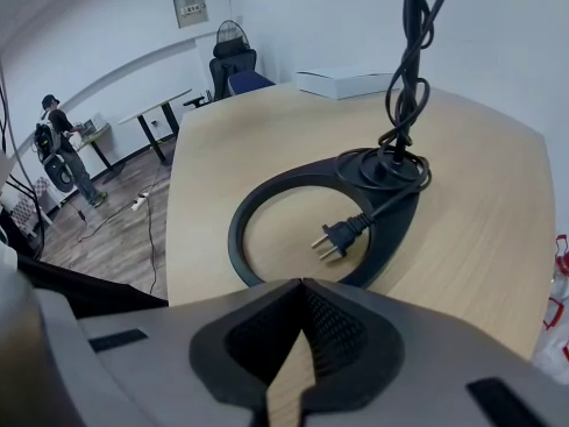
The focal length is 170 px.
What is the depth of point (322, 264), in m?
0.14
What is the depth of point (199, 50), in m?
2.03
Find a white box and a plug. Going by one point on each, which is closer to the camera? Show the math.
White box: at (342, 82), depth ≈ 43.2 cm
Plug: at (340, 235), depth ≈ 13.3 cm
Comparison: 13.3 < 43.2
Closer: plug
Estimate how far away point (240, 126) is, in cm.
38.4
